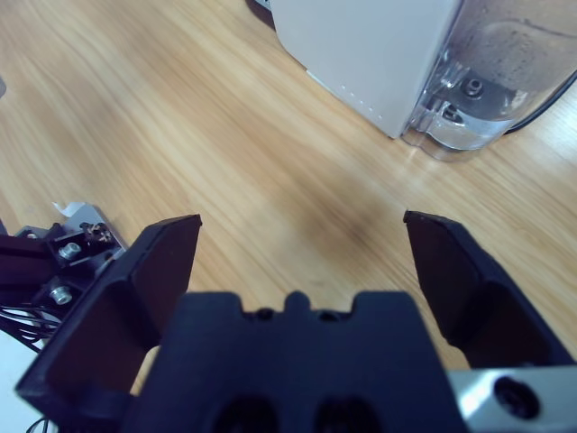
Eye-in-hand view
> How far does the point at (124,122) lie from the point of view of this shot (metres)? Leave out the unit.
0.312
> Looking at this photo, is the point at (533,173) farther from the camera than the point at (125,82)?
no
> What's the camera's distance to the point at (68,32) (metres)? Leave out the unit.
0.359
> What distance separates the point at (180,186) from the point at (517,340) (metres)? Leave out the unit.
0.293
> Depth of the point at (180,186) from the viewer (metres)? Leave out the unit.
0.286
> Tell me the distance from the viewpoint to the point at (256,58). I need it in metres. Leave out the unit.
0.306
